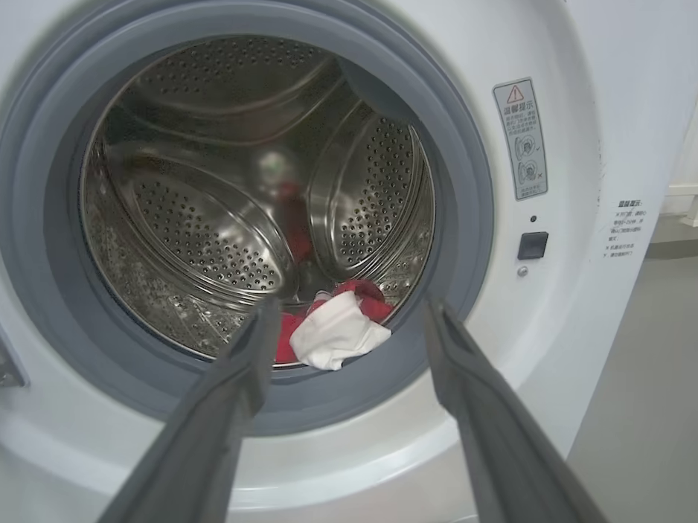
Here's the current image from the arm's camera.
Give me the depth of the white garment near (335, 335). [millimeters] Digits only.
371

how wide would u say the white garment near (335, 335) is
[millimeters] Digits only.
61

